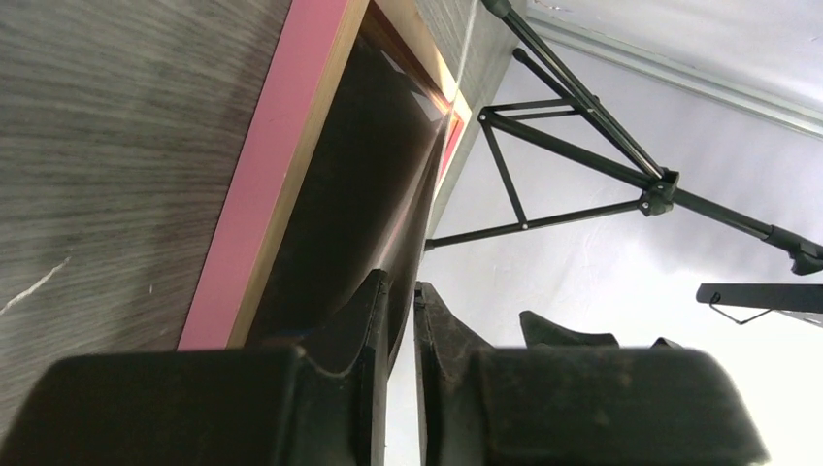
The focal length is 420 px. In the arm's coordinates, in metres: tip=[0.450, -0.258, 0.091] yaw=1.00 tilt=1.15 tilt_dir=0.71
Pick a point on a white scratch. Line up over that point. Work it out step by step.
White scratch: at (24, 295)
Going straight down, the gripper lands at: (262, 222)
Offset right in the picture ~ -0.054 m
Offset up in the picture ~ 0.043 m (measured parallel to the ground, though from here the point appears below the landing spot)
Picture right, in the arm's axes = (cos(yaw), sin(yaw)) = (cos(1.00), sin(1.00)) = (0.540, 0.841)
Picture up, in the arm's axes = (-sin(yaw), cos(yaw)) = (-0.841, 0.540)
Move = offset right * picture right + offset up * picture up = -0.054 * (0.540, 0.841) + 0.043 * (-0.841, 0.540) = (-0.065, -0.022) m
Target = tip + move = (0.450, -0.258) + (-0.065, -0.022) = (0.385, -0.280) m
Distance to move = sqrt((-0.065)**2 + (-0.022)**2) = 0.069 m
Lined up before moving (within 0.02 m)? 0.069 >= 0.02, so no
